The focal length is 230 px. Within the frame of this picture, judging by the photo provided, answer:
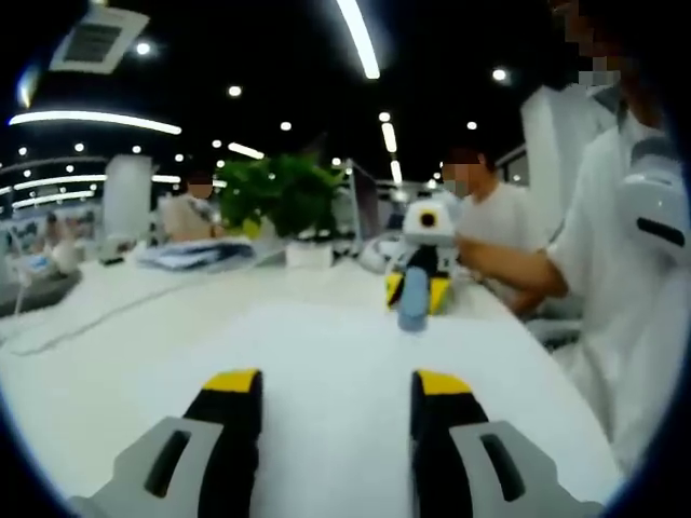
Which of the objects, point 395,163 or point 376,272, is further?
point 395,163

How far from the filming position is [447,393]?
82 mm

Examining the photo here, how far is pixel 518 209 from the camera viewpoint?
1.668 feet

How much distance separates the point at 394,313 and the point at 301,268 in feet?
0.889

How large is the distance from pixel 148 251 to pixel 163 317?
540 mm

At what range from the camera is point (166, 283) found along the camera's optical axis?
1.051 feet

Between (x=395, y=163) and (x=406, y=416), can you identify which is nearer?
(x=406, y=416)

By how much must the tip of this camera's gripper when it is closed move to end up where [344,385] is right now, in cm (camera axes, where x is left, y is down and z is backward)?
(-0.1, 2.8, -1.4)

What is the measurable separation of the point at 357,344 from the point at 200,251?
1.517 ft

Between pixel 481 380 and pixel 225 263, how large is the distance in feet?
1.643

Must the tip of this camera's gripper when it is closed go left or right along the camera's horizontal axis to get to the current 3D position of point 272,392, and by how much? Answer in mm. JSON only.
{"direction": "left", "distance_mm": 45}

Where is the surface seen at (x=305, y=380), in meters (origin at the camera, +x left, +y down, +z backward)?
(0.028, 0.077, -0.142)

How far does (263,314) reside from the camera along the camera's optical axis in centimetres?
24.4

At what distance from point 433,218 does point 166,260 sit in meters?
0.557

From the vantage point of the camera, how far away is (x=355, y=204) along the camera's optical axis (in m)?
0.568

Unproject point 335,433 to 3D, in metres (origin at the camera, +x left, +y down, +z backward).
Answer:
(0.006, 0.087, -0.098)

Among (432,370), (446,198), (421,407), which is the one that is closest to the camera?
(421,407)

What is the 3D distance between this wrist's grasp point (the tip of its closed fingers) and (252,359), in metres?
0.082

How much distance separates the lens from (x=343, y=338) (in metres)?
0.204

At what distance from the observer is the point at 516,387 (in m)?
0.116

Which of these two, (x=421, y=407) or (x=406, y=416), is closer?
(x=421, y=407)

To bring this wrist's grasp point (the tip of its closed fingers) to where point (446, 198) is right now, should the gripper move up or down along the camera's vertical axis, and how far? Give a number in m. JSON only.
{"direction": "up", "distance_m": 0.154}

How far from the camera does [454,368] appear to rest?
15.2 centimetres

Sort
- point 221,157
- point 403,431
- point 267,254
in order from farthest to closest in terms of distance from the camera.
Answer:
1. point 221,157
2. point 267,254
3. point 403,431

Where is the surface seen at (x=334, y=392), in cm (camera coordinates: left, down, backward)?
(0.8, 8.0, -13.2)

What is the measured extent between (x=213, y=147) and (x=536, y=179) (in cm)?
605.6

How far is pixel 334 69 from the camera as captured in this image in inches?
86.79
